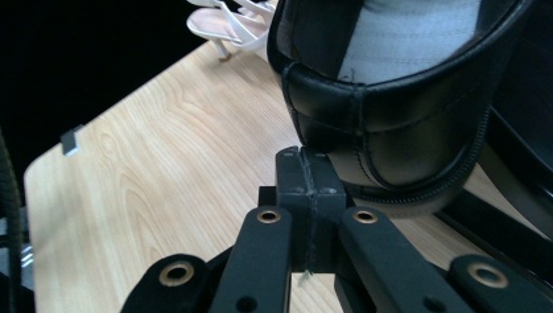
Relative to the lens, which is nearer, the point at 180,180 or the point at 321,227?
the point at 321,227

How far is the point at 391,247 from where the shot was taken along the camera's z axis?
6.1 cm

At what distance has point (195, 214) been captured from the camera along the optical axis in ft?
0.960

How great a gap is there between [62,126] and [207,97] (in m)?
0.539

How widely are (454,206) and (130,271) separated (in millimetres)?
295

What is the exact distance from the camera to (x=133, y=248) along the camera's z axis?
29.0 centimetres

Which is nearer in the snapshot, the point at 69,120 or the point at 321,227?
the point at 321,227

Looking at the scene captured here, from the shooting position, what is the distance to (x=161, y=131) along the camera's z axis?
37.7 centimetres

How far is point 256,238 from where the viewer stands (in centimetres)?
6.4

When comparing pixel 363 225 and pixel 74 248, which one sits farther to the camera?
pixel 74 248

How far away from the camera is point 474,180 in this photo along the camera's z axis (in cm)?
23.5

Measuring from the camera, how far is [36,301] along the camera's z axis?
28.9 cm

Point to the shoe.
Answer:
[395, 123]

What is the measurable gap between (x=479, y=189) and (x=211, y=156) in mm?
260

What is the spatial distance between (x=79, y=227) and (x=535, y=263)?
0.418 metres

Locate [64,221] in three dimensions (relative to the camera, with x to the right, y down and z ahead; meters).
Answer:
(-0.253, 0.077, 0.339)

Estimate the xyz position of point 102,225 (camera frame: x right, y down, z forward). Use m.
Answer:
(-0.195, 0.077, 0.319)

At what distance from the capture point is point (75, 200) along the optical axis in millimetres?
352
